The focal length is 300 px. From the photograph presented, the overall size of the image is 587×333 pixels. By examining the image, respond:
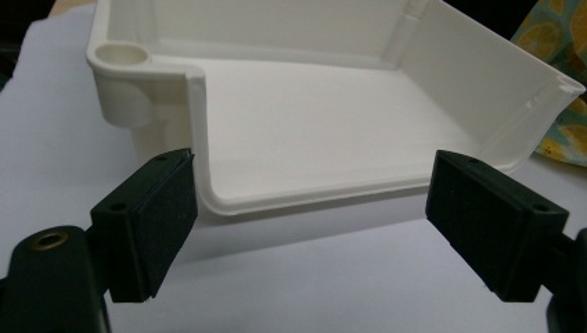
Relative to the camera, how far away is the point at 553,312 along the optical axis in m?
0.066

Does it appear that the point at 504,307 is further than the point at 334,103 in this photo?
No

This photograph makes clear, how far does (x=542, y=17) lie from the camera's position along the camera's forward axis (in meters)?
0.316

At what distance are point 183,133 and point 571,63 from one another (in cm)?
37.8

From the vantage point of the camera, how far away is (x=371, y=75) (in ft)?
1.077

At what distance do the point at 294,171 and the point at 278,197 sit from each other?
52mm

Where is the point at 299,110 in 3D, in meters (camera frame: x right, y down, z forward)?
(0.005, -0.047, 0.253)

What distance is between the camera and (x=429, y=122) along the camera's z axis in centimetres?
28.5

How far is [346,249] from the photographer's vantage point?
0.546 ft

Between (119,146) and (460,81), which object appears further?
(460,81)

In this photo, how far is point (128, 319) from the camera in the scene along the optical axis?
114 mm

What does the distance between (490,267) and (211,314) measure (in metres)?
0.106

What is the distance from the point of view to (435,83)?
31.1 cm

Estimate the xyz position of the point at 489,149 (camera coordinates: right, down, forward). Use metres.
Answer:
(0.157, -0.014, 0.240)

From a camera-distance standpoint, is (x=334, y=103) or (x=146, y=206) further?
(x=334, y=103)

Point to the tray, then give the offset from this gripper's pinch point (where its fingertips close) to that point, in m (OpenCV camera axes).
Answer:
(208,201), offset (-0.048, 0.014, 0.024)

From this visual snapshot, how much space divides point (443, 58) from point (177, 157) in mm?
300

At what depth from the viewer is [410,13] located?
1.056 feet
